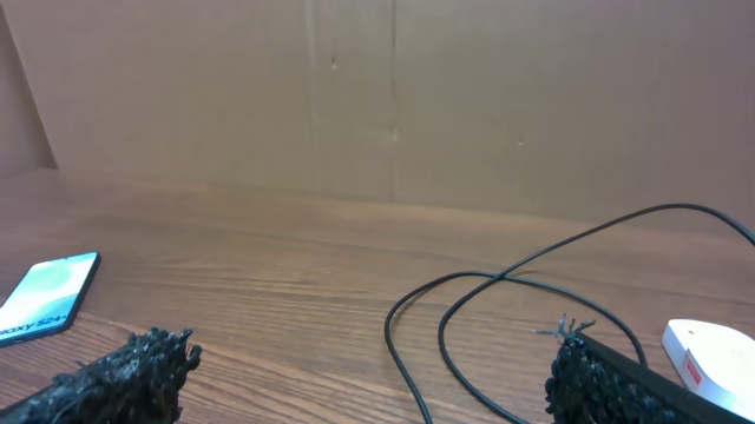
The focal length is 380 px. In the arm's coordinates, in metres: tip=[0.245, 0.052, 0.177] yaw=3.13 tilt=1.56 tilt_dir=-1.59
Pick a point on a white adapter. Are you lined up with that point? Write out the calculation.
White adapter: at (709, 349)
Spot straight below the gripper: below the picture
Gap right in the picture ≈ 0.265 m
Gap up in the picture ≈ 0.158 m
Picture right, in the arm's axes = (cos(yaw), sin(yaw)) = (cos(3.13), sin(3.13)) = (-1.000, 0.012)
Picture up, in the arm's axes = (-sin(yaw), cos(yaw)) = (-0.012, -1.000)
Move = gap right · picture right + gap up · picture up = 0.265 · (-1.000, 0.012) + 0.158 · (-0.012, -1.000) = (-0.267, -0.155) m
New position = tip + move = (0.245, 0.052) + (-0.267, -0.155) = (-0.022, -0.103) m
Distance to move = √((-0.267)² + (-0.155)²) = 0.309 m
Lined up (within 0.02 m)? 0.309 ≥ 0.02, so no
